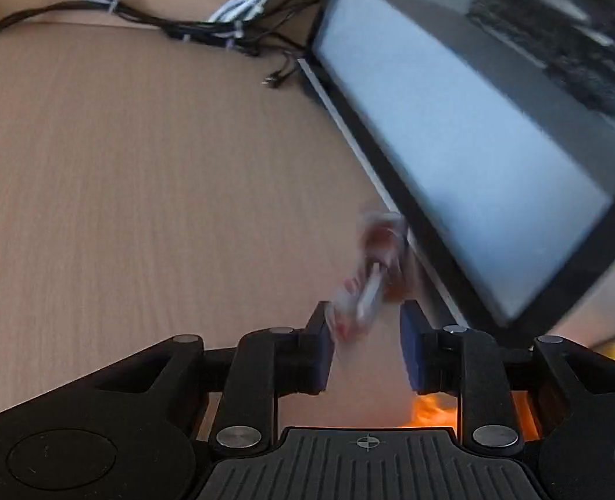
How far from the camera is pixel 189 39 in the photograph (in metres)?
0.458

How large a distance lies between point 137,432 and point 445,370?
0.072 meters

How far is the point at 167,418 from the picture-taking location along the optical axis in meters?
0.073

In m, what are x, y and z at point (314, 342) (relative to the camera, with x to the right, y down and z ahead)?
(0.001, 0.022, 0.107)

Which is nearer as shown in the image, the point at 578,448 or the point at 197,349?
the point at 578,448

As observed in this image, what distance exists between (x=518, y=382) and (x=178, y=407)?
7.2 cm

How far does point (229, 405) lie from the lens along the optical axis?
77 mm

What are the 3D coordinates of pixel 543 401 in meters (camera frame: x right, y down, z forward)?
(0.048, 0.033, 0.081)

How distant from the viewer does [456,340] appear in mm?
102

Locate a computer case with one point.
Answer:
(540, 54)

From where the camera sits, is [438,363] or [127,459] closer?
[127,459]

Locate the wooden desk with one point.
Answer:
[75,200]

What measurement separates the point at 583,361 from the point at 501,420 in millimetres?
31

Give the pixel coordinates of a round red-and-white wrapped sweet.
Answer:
(374, 275)

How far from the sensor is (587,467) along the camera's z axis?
51 millimetres

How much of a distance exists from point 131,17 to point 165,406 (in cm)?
47.9

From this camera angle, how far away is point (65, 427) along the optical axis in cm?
6.5

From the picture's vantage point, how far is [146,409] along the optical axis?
73mm

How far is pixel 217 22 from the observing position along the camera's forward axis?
44.0cm
